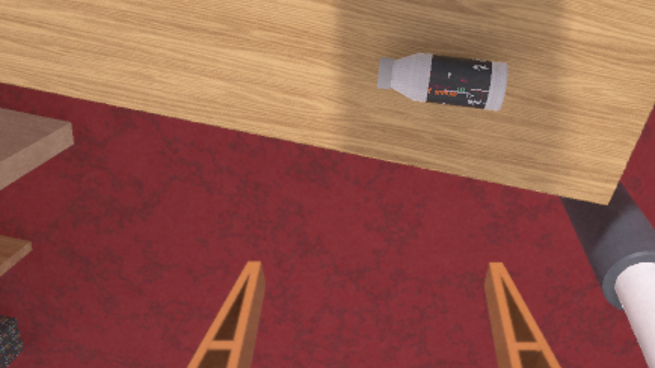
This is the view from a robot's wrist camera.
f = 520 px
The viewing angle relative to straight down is 29°.
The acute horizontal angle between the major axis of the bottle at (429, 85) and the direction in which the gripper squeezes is 5°.
